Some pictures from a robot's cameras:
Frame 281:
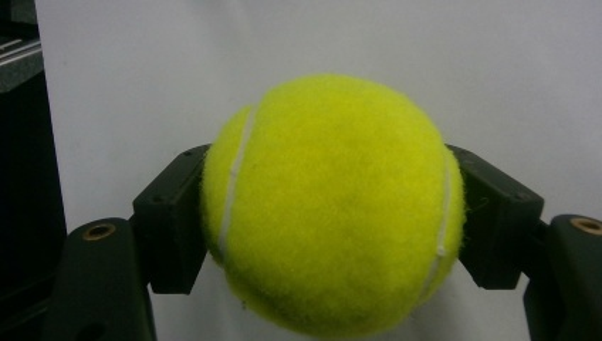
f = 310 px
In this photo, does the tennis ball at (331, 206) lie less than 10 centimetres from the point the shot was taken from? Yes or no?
Yes
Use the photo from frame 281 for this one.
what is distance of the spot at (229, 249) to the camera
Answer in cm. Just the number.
6.6
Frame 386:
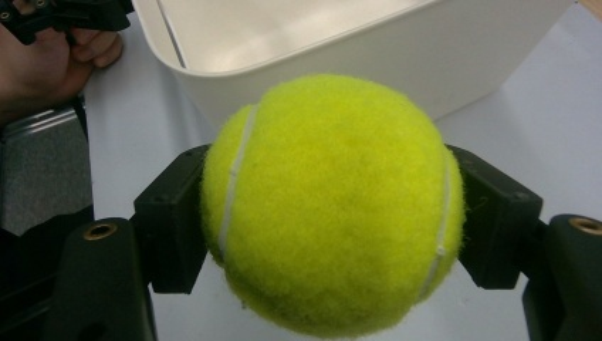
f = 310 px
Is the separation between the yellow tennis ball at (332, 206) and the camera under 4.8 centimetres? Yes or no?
No
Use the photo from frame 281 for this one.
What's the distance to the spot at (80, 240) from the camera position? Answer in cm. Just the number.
6.5
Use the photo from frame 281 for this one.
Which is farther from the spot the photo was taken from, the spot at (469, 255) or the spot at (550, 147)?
spot at (550, 147)
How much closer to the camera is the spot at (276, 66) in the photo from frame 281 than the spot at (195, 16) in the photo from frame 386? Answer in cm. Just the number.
12.0
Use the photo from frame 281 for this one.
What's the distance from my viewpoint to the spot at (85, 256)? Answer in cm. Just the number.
6.1
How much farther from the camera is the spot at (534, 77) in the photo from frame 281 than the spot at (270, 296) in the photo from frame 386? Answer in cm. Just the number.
6.6
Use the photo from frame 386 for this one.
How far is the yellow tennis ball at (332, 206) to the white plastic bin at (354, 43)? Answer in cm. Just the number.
8.8
